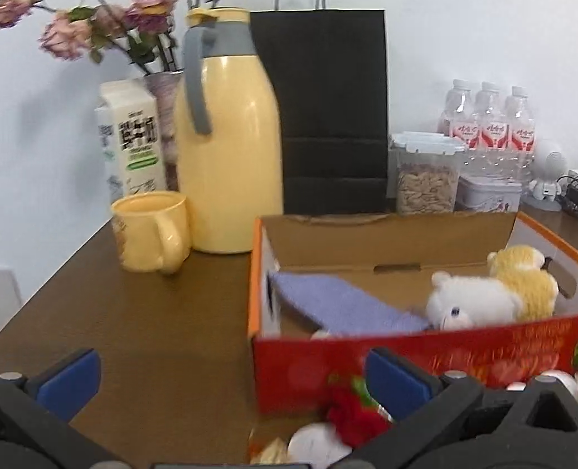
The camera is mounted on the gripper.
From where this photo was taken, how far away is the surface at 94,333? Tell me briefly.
About 369 millimeters from the camera.
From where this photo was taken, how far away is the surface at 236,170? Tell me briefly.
About 503 millimeters from the camera.
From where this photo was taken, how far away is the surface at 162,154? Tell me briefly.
About 604 millimeters from the camera.
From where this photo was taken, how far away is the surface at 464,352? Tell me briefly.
About 260 millimeters from the camera.
